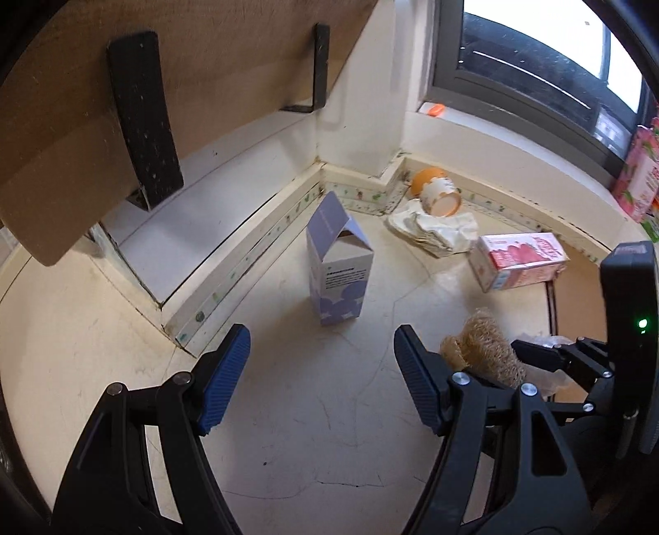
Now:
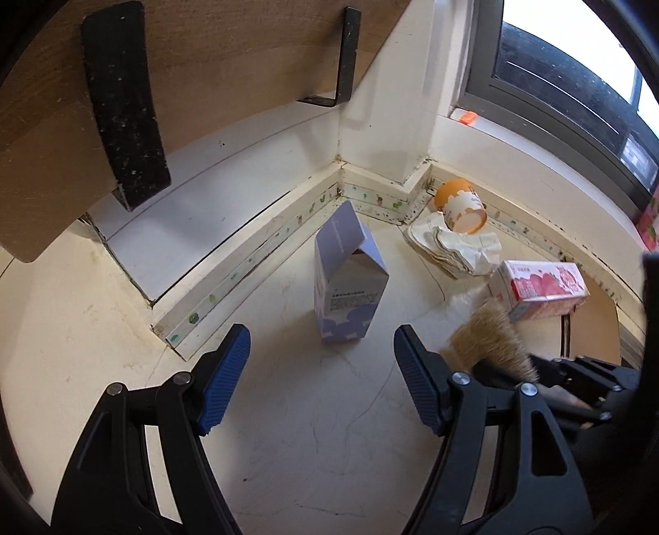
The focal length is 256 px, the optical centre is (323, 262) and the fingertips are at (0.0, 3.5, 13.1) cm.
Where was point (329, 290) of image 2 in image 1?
[323, 269]
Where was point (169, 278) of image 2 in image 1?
[175, 280]
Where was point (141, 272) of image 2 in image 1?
[150, 275]
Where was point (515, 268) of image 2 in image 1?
[493, 241]
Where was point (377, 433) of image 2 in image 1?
[384, 403]
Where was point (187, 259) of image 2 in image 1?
[189, 262]
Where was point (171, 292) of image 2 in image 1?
[177, 293]
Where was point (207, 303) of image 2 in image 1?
[211, 301]
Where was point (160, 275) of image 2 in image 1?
[166, 278]
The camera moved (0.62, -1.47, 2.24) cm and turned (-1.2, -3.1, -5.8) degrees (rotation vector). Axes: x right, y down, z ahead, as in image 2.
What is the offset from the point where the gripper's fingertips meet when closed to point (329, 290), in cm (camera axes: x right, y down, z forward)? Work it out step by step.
Same point in image 1: (323, 269)
Lens distortion: small
Without the rotation = (323, 269) rotated by (1.2, 3.1, 5.8) degrees = (336, 264)
Disparity in y = 264 − 290 = -26 px
Pixels from centre = 264 − 262 = 2 px
Depth = (focal length × move down − pixels from centre × move ahead) ÷ disparity = (256 × (-1.47) − 2 × 2.24) ÷ (-26) = (-376.32 − 4.48) ÷ (-26) = -380.8 ÷ (-26) = 14.6 cm
Right of the camera = (x − centre x) × depth ÷ focal length = (329 − 323) × 14.6 ÷ 256 = 0.3 cm
Down from the camera = (y − centre y) × depth ÷ focal length = (290 − 262) × 14.6 ÷ 256 = 1.6 cm
Offset = (right, down, depth) − fingertips = (0.3, 1.6, 14.6) − (0.0, 3.5, 13.1) = (0.3, -1.9, 1.5) cm
If I closed now, would that point be between the fingertips? no
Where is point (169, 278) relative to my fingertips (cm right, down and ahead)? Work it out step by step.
Same point in image 1: (175, 280)
Lens distortion: noticeable, but triangulation still works here
Without the rotation = (175, 280) rotated by (1.2, 3.1, 5.8) degrees = (192, 260)
Disparity in x = 192 − 169 = 23 px
Pixels from centre = 192 − 323 = -131 px
Depth = (focal length × move right − pixels from centre × move ahead) ÷ disparity = (256 × 0.62 − (-131) × 2.24) ÷ 23 = (158.72 − (-293.44)) ÷ 23 = 452.16 ÷ 23 = 19.7 cm
Right of the camera ≈ -13.7 cm
Down from the camera ≈ 1.5 cm
Offset = (right, down, depth) − fingertips = (-13.7, 1.5, 19.7) − (0.0, 3.5, 13.1) = (-13.7, -2.0, 6.6) cm
If I closed now, would that point be between the fingertips? no
